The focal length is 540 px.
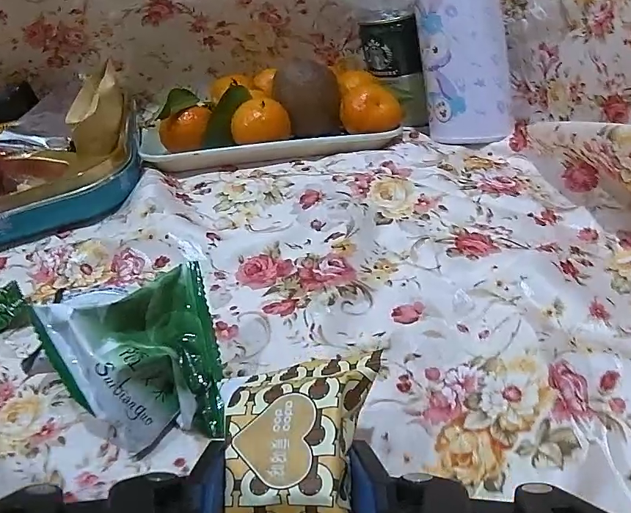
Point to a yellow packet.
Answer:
[289, 426]

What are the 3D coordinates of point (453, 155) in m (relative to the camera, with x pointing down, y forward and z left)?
(-0.066, 0.345, -0.089)

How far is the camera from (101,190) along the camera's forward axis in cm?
32.3

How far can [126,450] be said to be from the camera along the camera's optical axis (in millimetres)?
179

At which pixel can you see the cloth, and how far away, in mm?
[461, 294], 237 mm

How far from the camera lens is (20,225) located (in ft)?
1.021

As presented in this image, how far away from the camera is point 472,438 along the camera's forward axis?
0.174 meters

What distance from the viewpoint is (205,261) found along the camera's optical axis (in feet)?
0.894

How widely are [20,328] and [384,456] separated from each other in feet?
0.620

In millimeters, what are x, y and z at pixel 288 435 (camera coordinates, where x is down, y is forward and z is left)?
(42, 124, 6)

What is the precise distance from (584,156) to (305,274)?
0.581 feet

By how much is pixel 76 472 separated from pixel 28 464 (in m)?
0.023

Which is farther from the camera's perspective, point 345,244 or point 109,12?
point 109,12

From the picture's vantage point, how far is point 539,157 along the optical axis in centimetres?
33.6

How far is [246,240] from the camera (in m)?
0.285

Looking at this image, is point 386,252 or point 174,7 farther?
point 174,7

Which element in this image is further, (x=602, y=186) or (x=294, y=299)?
(x=602, y=186)

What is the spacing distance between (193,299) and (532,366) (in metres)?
0.126

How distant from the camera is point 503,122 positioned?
36.4 centimetres
